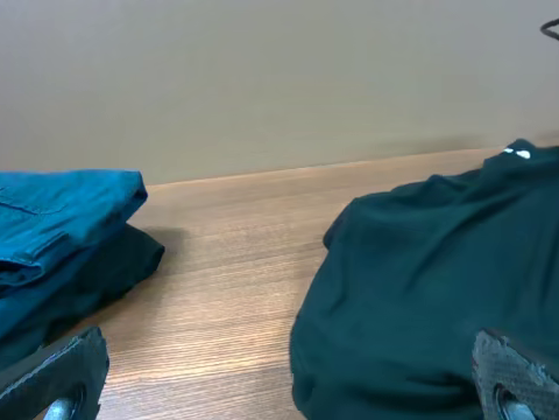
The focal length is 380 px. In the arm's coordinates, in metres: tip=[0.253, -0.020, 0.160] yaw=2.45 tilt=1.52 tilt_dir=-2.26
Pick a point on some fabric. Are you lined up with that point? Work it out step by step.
Fabric: pixel (122, 263)
Where the gripper would land, going straight down: below the picture
Offset right in the picture ~ -0.169 m
Offset up in the picture ~ 0.221 m
Picture right, in the arm's axes = (cos(yaw), sin(yaw)) = (cos(2.45), sin(2.45)) = (-0.770, 0.638)
Picture up, in the arm's axes = (-sin(yaw), cos(yaw)) = (-0.638, -0.770)
Move = offset right * picture right + offset up * picture up = -0.169 * (-0.770, 0.638) + 0.221 * (-0.638, -0.770) = (-0.011, -0.278) m
Target = tip + move = (0.253, -0.020) + (-0.011, -0.278) = (0.242, -0.298) m
Length of the move = sqrt((-0.011)**2 + (-0.278)**2) = 0.278 m
Lined up (within 0.02 m)? 0.278 >= 0.02, so no
